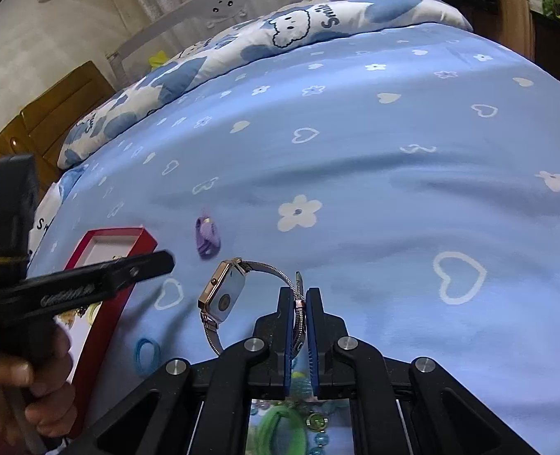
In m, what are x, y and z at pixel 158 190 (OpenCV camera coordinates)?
(-0.200, -0.060, 0.379)

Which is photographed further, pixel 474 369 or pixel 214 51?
pixel 214 51

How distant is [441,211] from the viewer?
0.167 metres

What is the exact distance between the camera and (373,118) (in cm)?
28.6

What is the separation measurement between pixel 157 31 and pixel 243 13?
0.591 metres

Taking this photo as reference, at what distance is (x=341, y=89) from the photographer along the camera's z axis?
37.0 cm

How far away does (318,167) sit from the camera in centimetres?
25.9

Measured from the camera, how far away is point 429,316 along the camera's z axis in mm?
127

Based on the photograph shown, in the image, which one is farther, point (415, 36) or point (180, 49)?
point (180, 49)

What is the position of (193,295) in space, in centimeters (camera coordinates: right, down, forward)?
(-7.9, 6.1, 21.6)

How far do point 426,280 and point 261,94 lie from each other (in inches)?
18.97

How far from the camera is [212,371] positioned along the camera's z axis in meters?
0.067

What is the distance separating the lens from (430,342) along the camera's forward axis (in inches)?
4.58

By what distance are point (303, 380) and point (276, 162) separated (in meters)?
0.237

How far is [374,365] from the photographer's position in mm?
64

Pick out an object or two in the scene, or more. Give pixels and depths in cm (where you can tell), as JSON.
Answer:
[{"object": "box", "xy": [97, 320], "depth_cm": 20.6}, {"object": "blue hair tie", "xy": [148, 354]}, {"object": "rose-gold square watch", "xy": [225, 297], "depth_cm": 13.6}, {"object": "green hair tie", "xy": [281, 441]}]

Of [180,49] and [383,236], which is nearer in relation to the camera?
[383,236]

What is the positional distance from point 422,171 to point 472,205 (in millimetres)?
57
